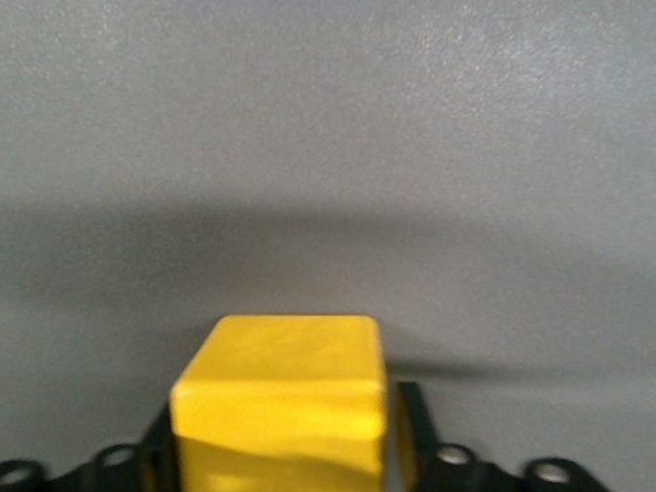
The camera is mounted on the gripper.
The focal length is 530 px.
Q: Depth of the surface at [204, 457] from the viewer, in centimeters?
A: It's about 12.1 centimeters away.
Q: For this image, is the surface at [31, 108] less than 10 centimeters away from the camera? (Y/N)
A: N
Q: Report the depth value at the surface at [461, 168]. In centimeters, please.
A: 15.9 centimeters or so.
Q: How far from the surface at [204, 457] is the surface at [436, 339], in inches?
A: Around 3.2 inches, point to point.
